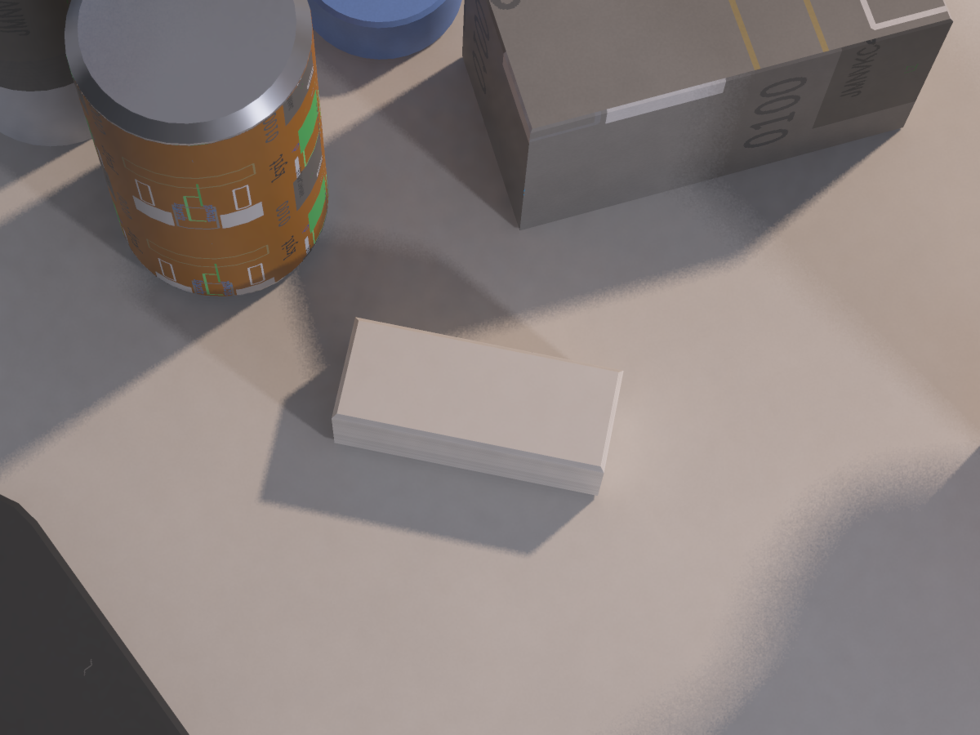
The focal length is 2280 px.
Prompt: Can you tell how far point (428, 358) is from the camera? No need to be exact. Use a full sentence.
Response: The estimated depth of point (428, 358) from the camera is 677 millimeters.

Prompt: The block located at (476, 406) is how far from the camera? No need to be exact. Use a full sentence.
Response: Along the camera's viewing axis, the block located at (476, 406) is 672 millimeters out.

Prompt: Tell me the distance between the camera and the can located at (206, 134). No need to be exact. Use a full sentence.
Response: The image puts the can located at (206, 134) at a depth of 598 millimeters.

